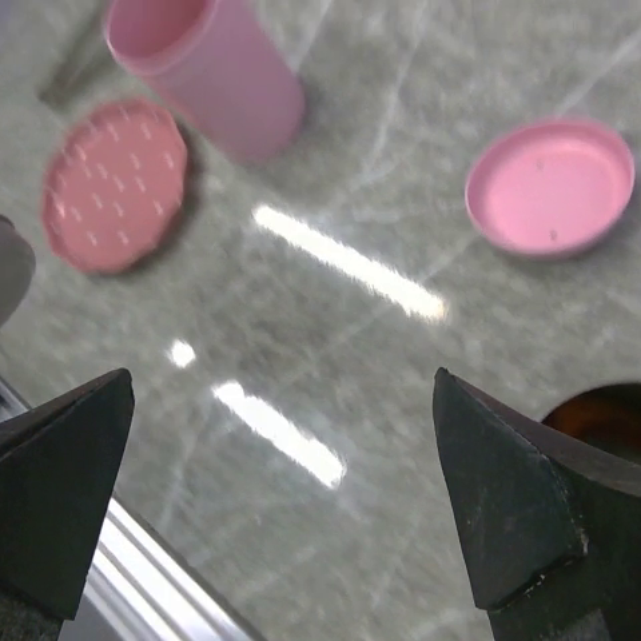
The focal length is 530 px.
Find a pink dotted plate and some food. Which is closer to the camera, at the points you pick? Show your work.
Pink dotted plate: at (115, 180), depth ≈ 56.7 cm
Food: at (593, 422), depth ≈ 34.9 cm
Depths: 34.9 < 56.7
Answer: food
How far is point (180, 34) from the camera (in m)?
0.45
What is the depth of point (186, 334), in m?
0.51
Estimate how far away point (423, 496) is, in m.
0.40
